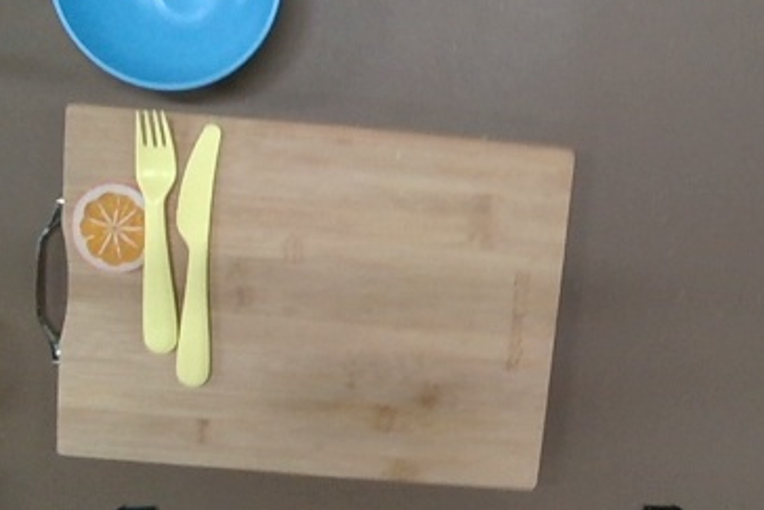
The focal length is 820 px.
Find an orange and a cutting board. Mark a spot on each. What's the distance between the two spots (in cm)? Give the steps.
Orange: pixel (108, 213), depth ≈ 52.2 cm
Cutting board: pixel (389, 261), depth ≈ 53.8 cm
Offset across the image ≈ 18.3 cm
Depth offset = 53.8 − 52.2 = 1.6 cm
Distance = √(offset across the image² + depth offset²) = √(18.3² + 1.6²) = 18.4 cm
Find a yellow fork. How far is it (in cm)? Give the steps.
Position in the image: (156, 154)
Opposite edges: (155, 112), (158, 351)
Span in the image = √((158 − 155)² + (351 − 112)²) = 239 px
Actual span ≈ 15.6 cm
Distance from the camera = focal length × actual span ÷ span in the image = 820 × 15.6 ÷ 239 = 53.5 cm
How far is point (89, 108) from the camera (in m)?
0.517
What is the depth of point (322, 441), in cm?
55.3
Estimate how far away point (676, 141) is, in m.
0.551
